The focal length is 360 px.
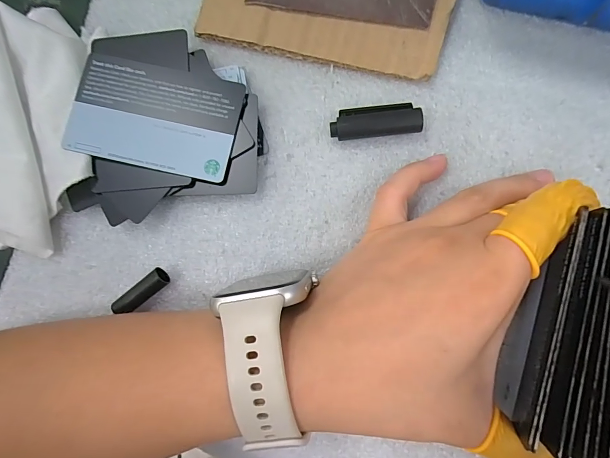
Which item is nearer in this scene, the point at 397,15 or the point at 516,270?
the point at 516,270

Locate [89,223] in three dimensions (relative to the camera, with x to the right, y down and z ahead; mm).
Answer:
(-113, -3, 190)

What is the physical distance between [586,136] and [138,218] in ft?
0.741

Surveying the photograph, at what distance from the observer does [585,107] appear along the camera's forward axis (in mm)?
181

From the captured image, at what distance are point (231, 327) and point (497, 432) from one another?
10.4 centimetres

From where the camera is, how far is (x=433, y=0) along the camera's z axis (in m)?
0.185

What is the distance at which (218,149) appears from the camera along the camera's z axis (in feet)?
0.596

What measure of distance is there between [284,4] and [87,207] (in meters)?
0.148

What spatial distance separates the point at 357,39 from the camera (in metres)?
0.189

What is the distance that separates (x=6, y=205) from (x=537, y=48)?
0.283m

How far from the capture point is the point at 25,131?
0.620ft

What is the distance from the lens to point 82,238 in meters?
0.191

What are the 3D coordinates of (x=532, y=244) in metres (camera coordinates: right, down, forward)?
(0.078, 0.005, 0.125)

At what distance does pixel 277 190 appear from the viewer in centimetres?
18.9

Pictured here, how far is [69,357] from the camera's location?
150 millimetres

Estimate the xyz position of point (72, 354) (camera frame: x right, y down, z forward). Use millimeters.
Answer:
(-98, 53, 153)

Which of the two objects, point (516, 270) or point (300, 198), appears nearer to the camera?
point (516, 270)

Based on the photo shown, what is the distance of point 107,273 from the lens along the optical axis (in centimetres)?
19.0

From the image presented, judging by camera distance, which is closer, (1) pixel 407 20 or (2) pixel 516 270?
(2) pixel 516 270

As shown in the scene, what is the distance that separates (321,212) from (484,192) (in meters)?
0.075
